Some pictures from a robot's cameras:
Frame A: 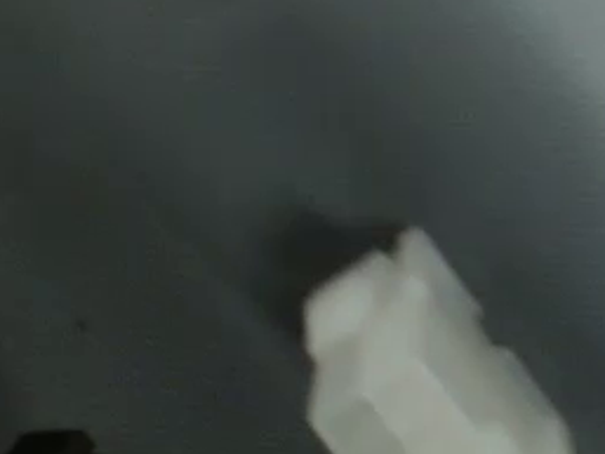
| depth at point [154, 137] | 126 millimeters |
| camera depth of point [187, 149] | 126 millimeters |
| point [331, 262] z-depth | 128 millimeters |
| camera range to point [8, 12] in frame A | 124 millimeters |
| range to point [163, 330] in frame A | 132 millimeters |
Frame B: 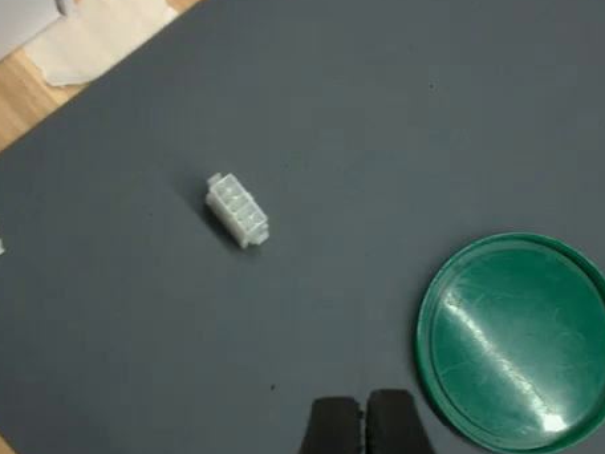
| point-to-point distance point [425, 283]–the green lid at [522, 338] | 44 millimeters |
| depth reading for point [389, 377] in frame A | 111 millimeters |
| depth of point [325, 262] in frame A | 128 millimeters |
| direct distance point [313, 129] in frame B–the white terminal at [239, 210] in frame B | 51 millimeters |
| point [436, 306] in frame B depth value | 316 millimeters |
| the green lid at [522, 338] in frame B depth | 317 millimeters |
